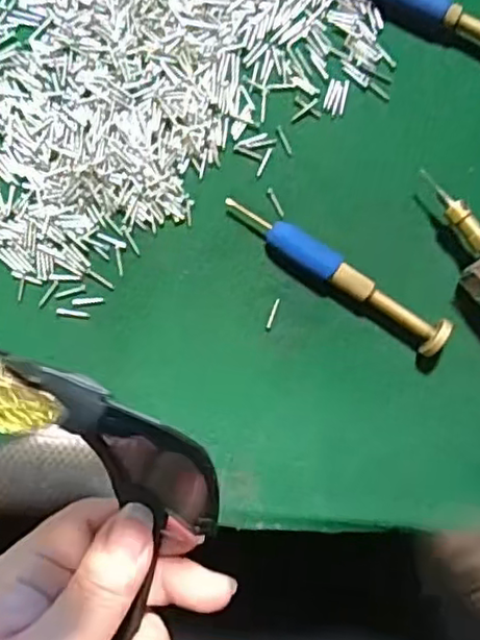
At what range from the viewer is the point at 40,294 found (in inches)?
10.14

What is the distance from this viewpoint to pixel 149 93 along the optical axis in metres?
0.27

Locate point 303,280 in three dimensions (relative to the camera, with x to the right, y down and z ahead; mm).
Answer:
(25, -15, 270)

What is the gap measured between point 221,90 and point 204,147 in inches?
0.92

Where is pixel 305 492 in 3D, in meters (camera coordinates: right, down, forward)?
(0.026, 0.068, 0.263)

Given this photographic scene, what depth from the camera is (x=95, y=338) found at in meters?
0.26

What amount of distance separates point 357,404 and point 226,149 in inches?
4.45

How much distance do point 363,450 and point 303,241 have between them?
0.09 meters

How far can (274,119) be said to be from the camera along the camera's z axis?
277 millimetres

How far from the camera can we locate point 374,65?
284 millimetres

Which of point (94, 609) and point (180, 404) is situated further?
point (180, 404)

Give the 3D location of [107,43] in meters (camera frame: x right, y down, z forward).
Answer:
(-0.051, -0.106, 0.269)

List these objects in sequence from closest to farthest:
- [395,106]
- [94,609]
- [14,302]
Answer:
[94,609] < [14,302] < [395,106]

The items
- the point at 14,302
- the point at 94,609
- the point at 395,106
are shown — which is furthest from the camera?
the point at 395,106

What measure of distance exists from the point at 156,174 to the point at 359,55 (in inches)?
3.73

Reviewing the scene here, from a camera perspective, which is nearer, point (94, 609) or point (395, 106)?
point (94, 609)

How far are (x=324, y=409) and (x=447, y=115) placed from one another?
0.13 meters

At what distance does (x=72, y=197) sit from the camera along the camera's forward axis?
0.856 feet

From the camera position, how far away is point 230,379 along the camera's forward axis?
263mm

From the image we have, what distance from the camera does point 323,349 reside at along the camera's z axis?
0.889 feet

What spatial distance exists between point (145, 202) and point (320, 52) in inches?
3.63

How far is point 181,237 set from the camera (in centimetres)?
26.7
